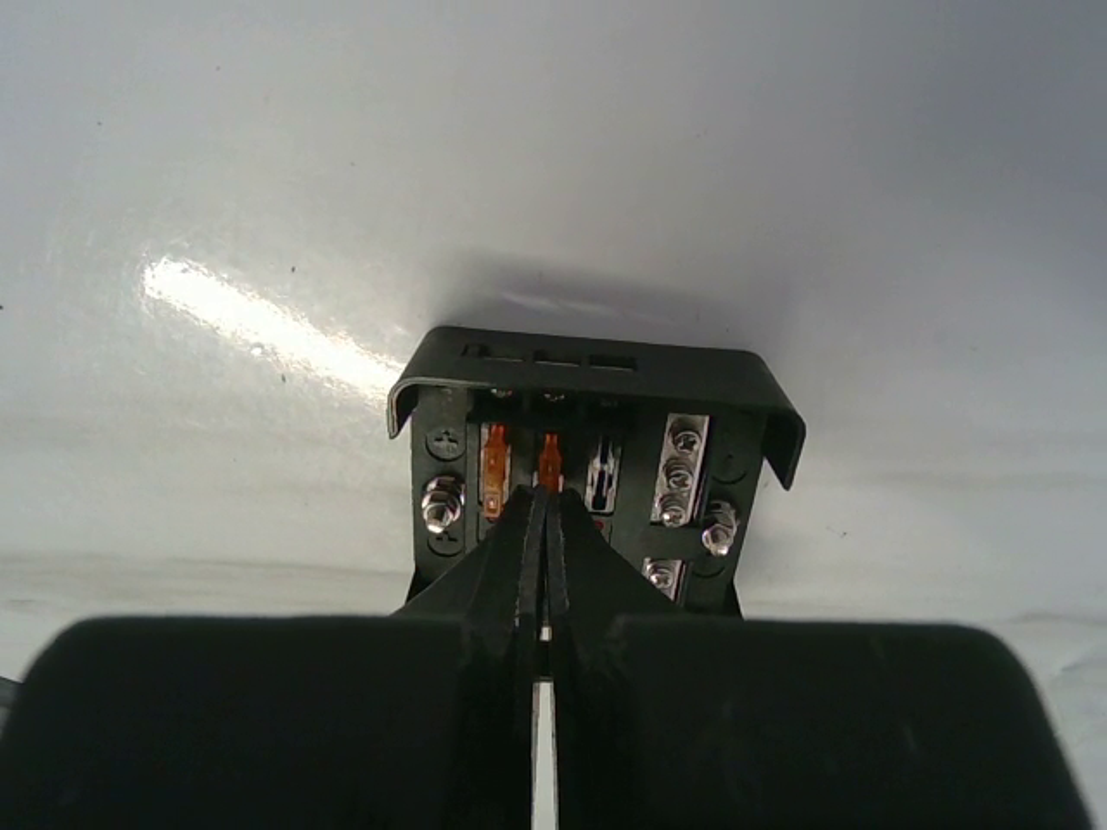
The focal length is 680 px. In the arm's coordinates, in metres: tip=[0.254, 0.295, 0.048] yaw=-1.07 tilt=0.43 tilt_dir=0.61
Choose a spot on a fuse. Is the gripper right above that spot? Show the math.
Fuse: pixel (493, 476)
Where the gripper would land: (544, 430)
Gap right in the image ~ -0.008 m
Gap up in the image ~ 0.006 m, ignoring height (the point only appears below the landing spot because of the viewpoint)
Image right, in the arm's axes = (cos(yaw), sin(yaw)) = (cos(-1.07), sin(-1.07)) = (0.480, -0.877)
Image up, in the arm's axes = (-sin(yaw), cos(yaw)) = (0.877, 0.480)
Move = gap right * image right + gap up * image up = -0.008 * (0.480, -0.877) + 0.006 * (0.877, 0.480) = (0.001, 0.010) m
New position = tip + move = (0.254, 0.295) + (0.001, 0.010) = (0.255, 0.305) m
Length of the move = sqrt(0.001**2 + 0.010**2) = 0.010 m
Lined up (within 0.02 m)? 0.010 < 0.02, so yes
